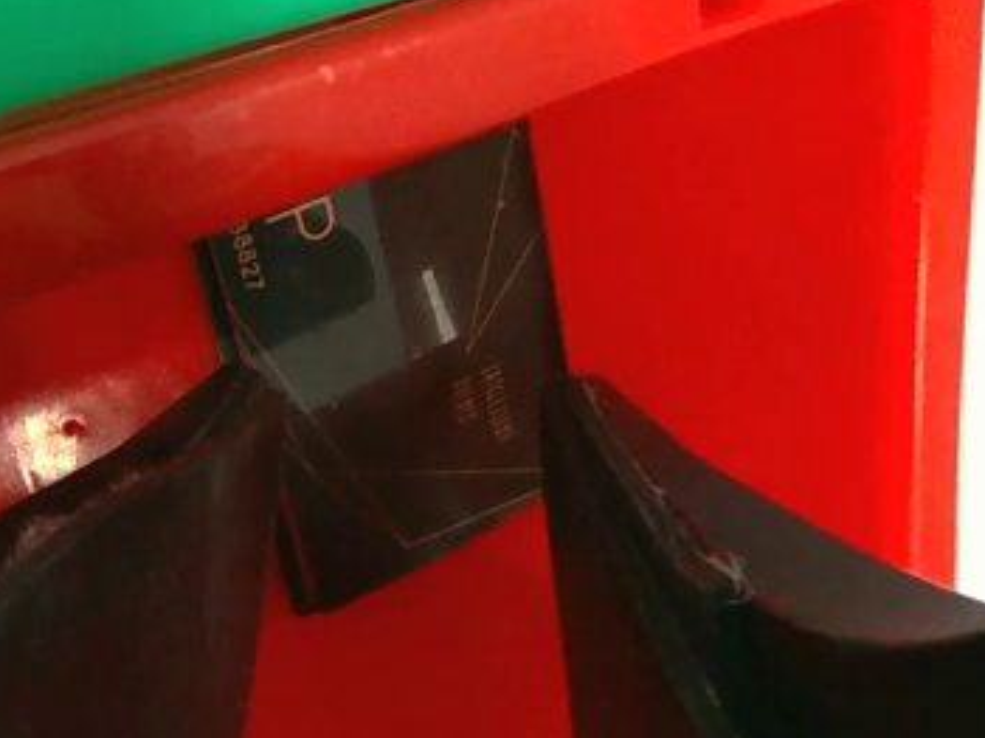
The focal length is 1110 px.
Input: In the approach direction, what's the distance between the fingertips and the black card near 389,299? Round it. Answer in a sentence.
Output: In the pointing direction, the distance still to close between the jaws and the black card near 389,299 is 0.02 m.
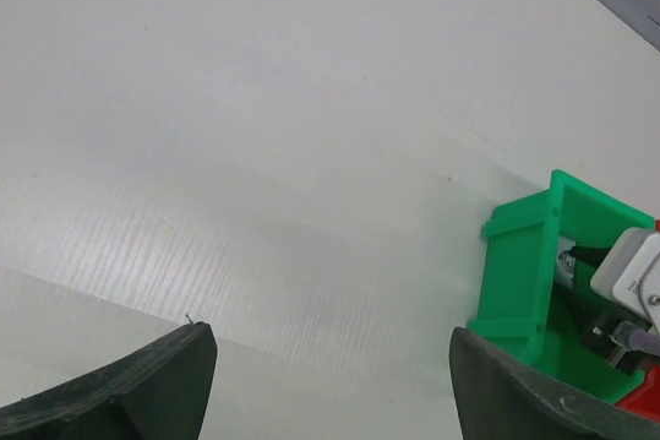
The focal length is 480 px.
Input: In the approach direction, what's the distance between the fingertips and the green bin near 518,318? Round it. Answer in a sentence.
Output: In the pointing direction, the distance still to close between the jaws and the green bin near 518,318 is 0.12 m.
